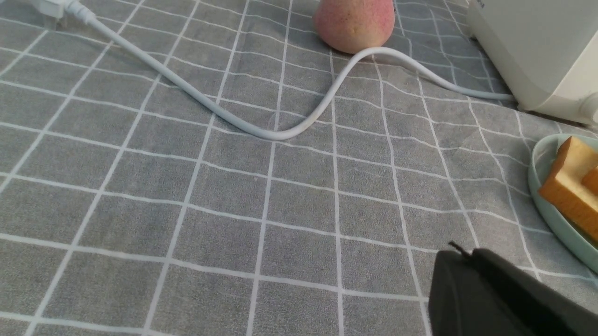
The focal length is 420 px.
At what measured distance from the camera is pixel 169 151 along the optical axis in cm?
27.1

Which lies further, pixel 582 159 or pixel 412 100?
pixel 412 100

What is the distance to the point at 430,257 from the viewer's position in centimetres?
28.1

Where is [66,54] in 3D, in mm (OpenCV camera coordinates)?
(-171, -86, 307)

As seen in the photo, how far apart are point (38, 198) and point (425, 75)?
0.359 metres

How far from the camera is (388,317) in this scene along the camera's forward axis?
23.7 cm

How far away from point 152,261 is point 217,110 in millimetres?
133

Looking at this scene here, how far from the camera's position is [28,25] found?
0.317 meters

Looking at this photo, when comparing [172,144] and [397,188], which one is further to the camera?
[397,188]

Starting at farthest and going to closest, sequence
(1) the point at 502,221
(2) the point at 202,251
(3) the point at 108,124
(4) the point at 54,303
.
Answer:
(1) the point at 502,221, (3) the point at 108,124, (2) the point at 202,251, (4) the point at 54,303

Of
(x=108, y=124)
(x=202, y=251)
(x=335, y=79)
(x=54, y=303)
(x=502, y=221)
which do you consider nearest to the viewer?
(x=54, y=303)

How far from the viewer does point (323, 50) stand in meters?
0.439

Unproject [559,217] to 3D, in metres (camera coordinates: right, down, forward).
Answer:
(0.192, 0.033, 0.317)

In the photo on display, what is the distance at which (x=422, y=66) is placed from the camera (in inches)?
17.05

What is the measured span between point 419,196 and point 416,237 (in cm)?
4.4

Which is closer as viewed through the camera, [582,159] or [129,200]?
[129,200]

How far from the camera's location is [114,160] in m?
0.252

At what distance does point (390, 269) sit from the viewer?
0.263 m

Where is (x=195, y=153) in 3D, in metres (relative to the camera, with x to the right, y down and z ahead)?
(-0.070, -0.013, 0.278)

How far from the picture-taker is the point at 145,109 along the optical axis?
0.292 m

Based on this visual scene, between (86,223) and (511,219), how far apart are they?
0.949 feet

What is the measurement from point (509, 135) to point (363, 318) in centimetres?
26.2

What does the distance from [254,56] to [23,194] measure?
0.232m
